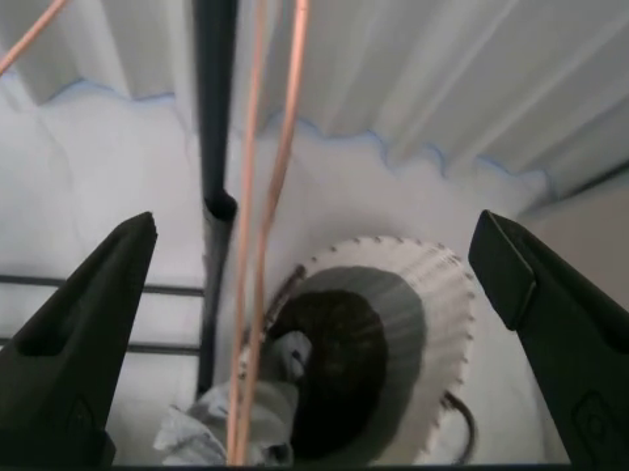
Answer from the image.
I'm trying to tell which is farther from the camera, the spot at (x=83, y=191) or the spot at (x=510, y=153).
=> The spot at (x=510, y=153).
In terms of distance from the camera, does the spot at (x=142, y=73) exceed the spot at (x=319, y=170)? (yes/no)
=> No.
Tell me the distance from the viewpoint to the spot at (x=264, y=445). [cm]
=> 56.4 cm.
i need the depth for the spot at (x=381, y=128)
[cm]
=> 127.9 cm.
distance camera the spot at (x=537, y=130)
[cm]
=> 119.1 cm.
Please estimate how far the spot at (x=319, y=170) lies from the spot at (x=537, y=130). [cm]
=> 60.4 cm.
Let me check the distance from the spot at (x=264, y=445) to the spot at (x=142, y=73). [cm]
=> 96.5 cm.
From the spot at (x=381, y=128), how far is the spot at (x=83, y=191)? [cm]
=> 85.5 cm.
